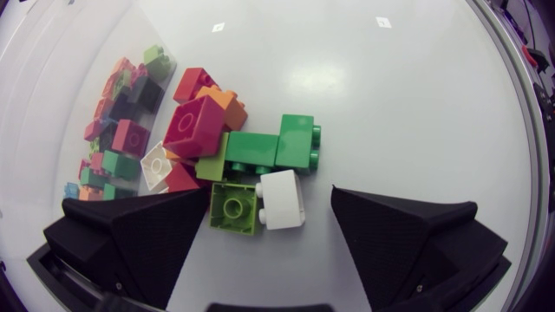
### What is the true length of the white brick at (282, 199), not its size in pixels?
3.1 centimeters

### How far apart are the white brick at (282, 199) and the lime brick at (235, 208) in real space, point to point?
3.9 centimeters

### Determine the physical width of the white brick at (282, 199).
2.1 centimeters

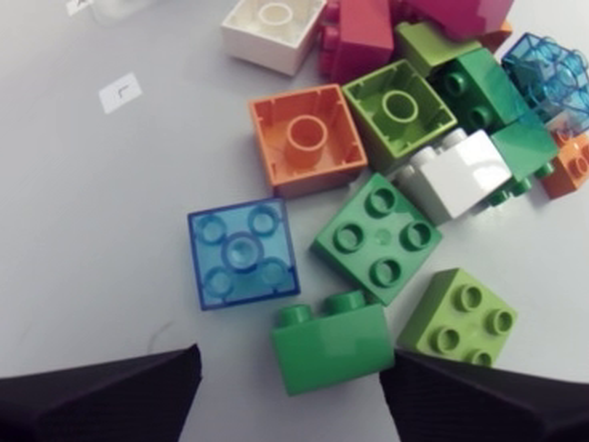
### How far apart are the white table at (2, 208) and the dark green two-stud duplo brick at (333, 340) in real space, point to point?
15.4 centimeters

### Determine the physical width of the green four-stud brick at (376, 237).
3.2 centimeters

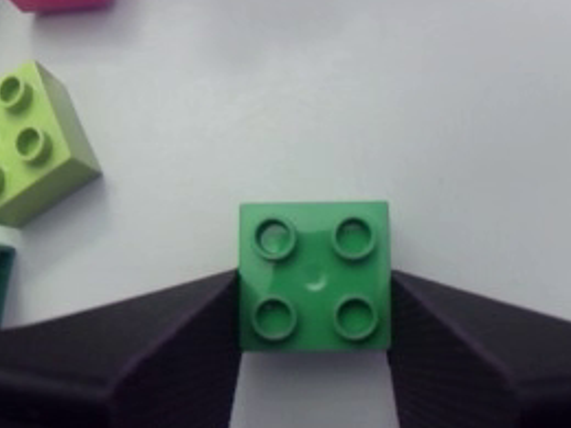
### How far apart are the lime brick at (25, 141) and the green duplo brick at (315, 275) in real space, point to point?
7.7 centimeters

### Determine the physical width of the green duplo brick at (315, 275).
3.2 centimeters

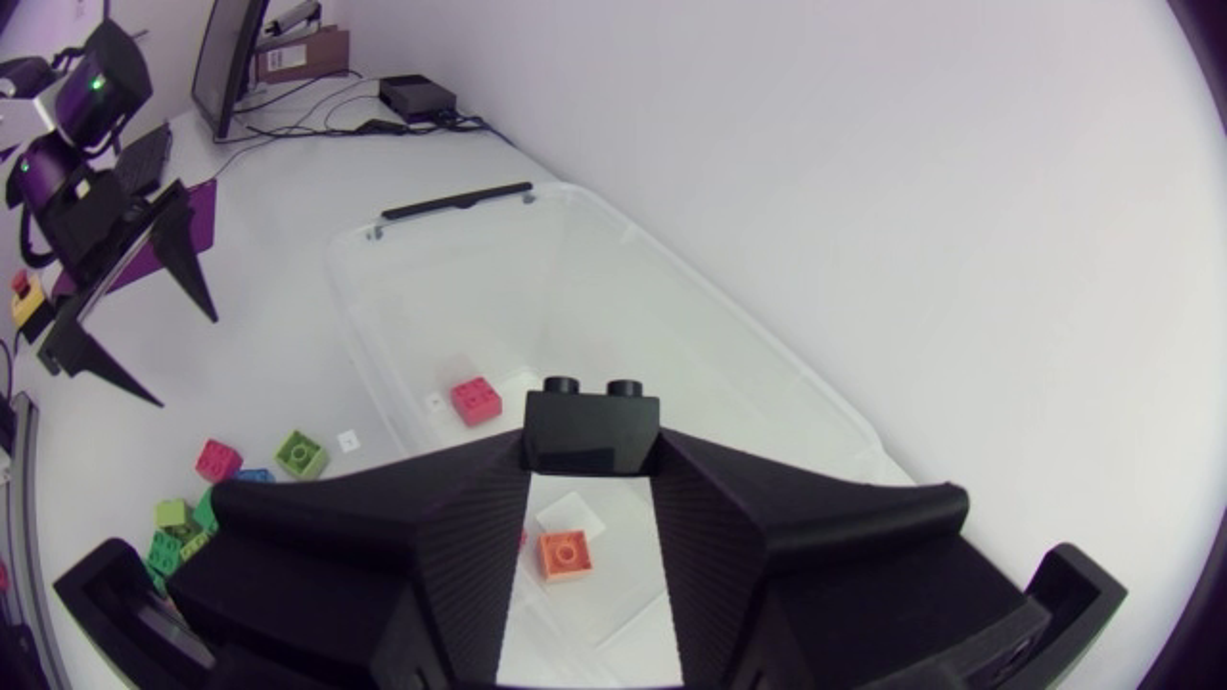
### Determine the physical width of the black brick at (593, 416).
1.9 centimeters

